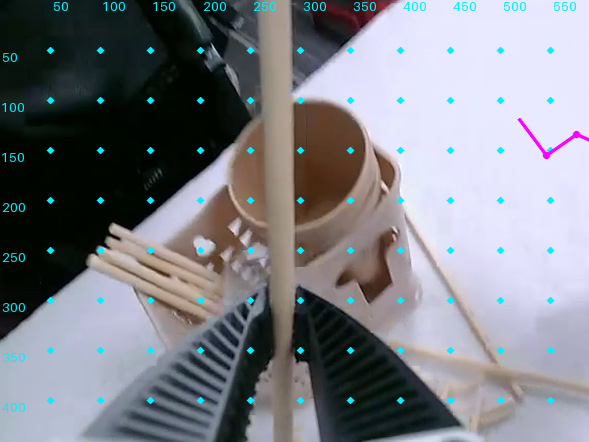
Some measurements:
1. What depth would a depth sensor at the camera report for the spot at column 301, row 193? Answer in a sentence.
Looking through the camera, the spot at column 301, row 193 is about 28.4 cm away.
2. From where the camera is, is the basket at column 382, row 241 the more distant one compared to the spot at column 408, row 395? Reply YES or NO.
YES
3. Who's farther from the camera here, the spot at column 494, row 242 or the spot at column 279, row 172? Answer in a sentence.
Of the spot at column 494, row 242 and the spot at column 279, row 172, the camera is farther from the spot at column 494, row 242.
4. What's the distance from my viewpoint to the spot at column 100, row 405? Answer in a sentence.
The spot at column 100, row 405 appears at a camera distance of 37.4 cm.
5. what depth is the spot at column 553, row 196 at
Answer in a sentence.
Measured from the camera, the spot at column 553, row 196 is 35.1 cm away.
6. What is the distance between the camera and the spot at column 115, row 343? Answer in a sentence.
Along the camera's viewing axis, the spot at column 115, row 343 is 39.2 cm out.
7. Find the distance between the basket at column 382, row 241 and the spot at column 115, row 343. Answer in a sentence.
A string stretched from the basket at column 382, row 241 to the spot at column 115, row 343 would measure 25.2 cm.
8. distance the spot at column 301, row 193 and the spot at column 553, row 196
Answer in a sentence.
Measured point to point, the spot at column 301, row 193 and the spot at column 553, row 196 are 20.0 cm apart.
